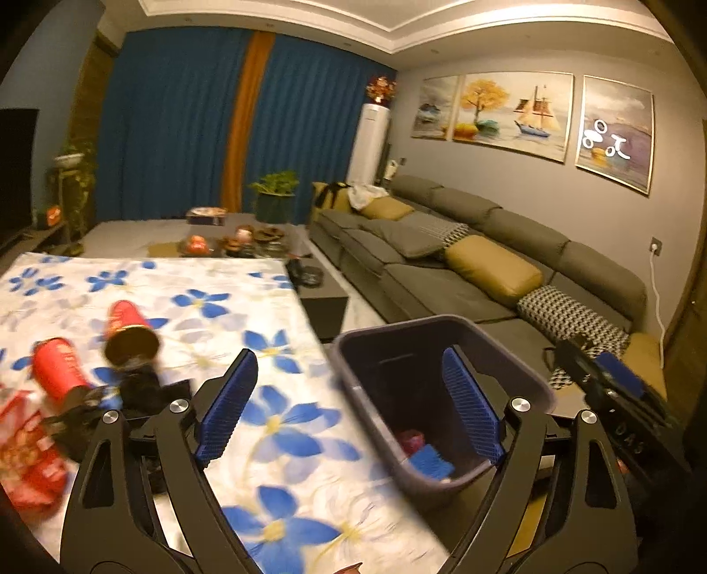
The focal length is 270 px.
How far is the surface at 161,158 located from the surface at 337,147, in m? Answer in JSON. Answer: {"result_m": 2.181}
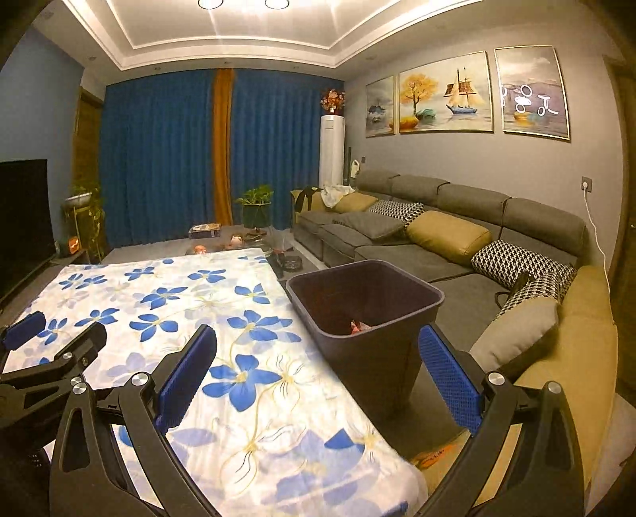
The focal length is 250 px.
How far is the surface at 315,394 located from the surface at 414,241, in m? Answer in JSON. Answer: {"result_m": 1.765}
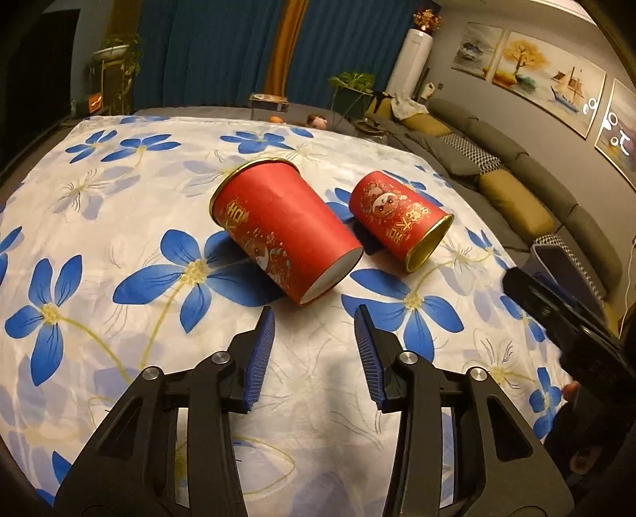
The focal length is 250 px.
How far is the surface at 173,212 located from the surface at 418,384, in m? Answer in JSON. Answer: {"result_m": 0.207}
